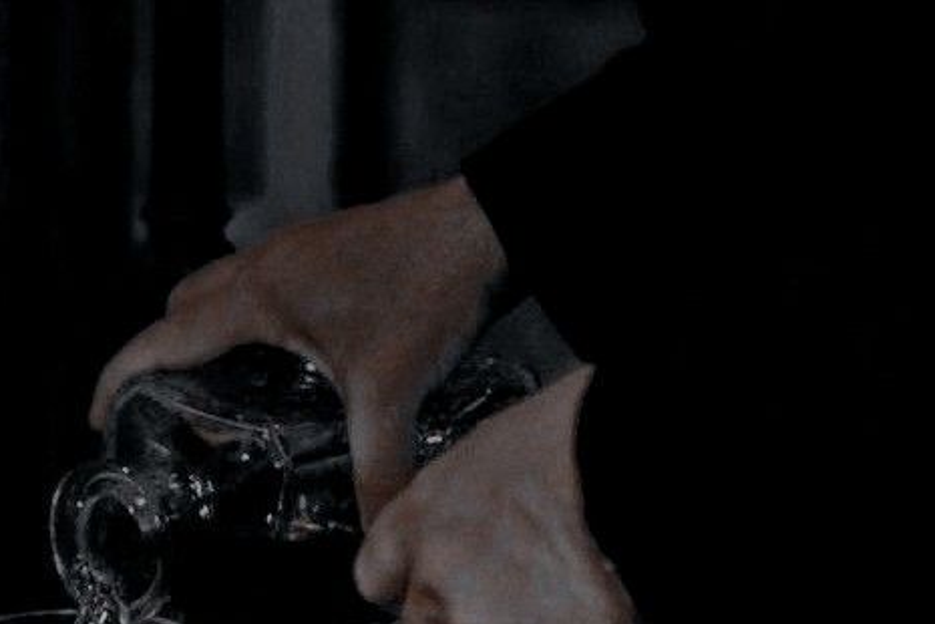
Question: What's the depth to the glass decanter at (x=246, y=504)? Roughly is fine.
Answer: about 58 in

